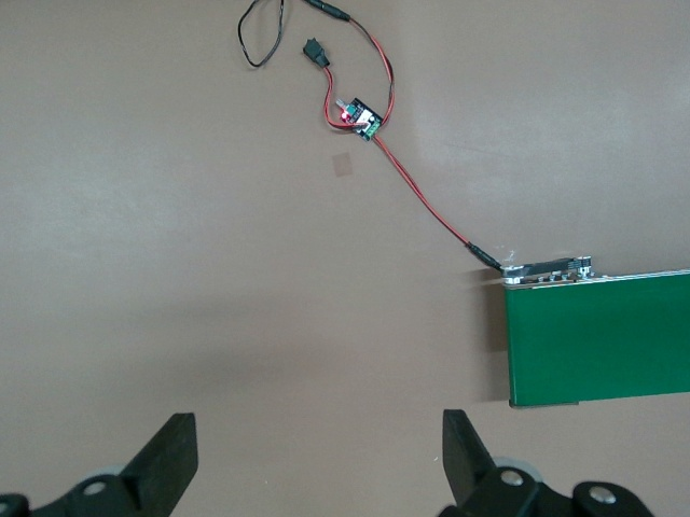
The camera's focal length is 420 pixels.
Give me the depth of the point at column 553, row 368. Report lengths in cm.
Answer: 51.1 centimeters
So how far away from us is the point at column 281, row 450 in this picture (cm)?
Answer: 60.4 centimeters
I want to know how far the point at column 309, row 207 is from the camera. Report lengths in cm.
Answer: 56.8 centimeters
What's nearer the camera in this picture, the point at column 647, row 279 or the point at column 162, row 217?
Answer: the point at column 647, row 279
